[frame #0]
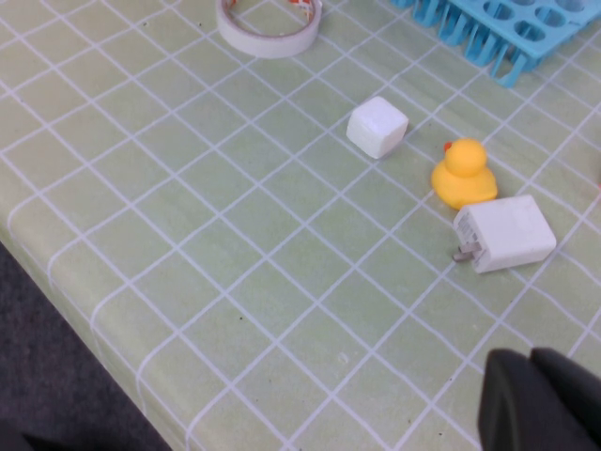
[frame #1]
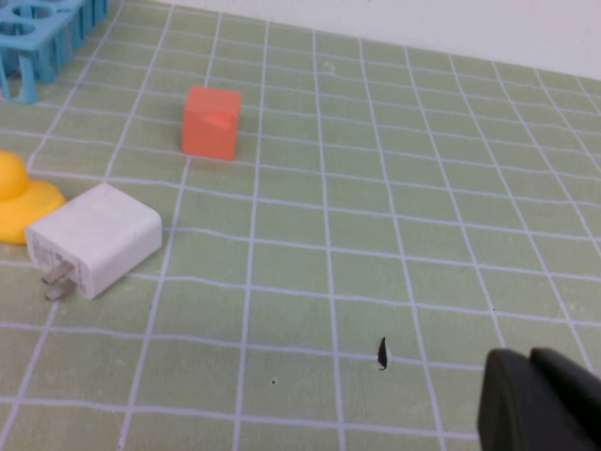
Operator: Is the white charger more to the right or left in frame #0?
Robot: Right
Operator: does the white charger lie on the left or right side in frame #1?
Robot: Left
